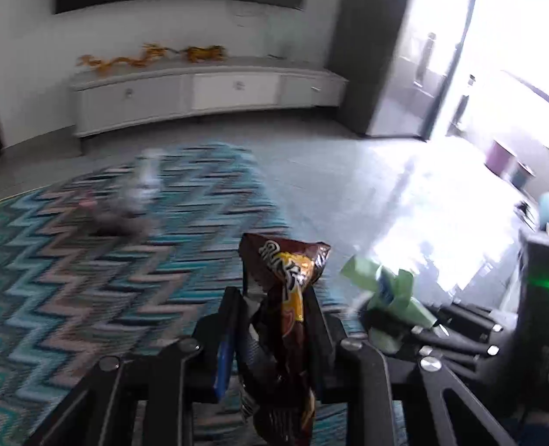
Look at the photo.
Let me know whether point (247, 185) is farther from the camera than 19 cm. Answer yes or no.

yes

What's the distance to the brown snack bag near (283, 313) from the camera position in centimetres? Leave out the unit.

9.4

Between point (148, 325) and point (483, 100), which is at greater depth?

point (483, 100)

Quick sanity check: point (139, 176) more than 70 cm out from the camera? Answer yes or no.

no

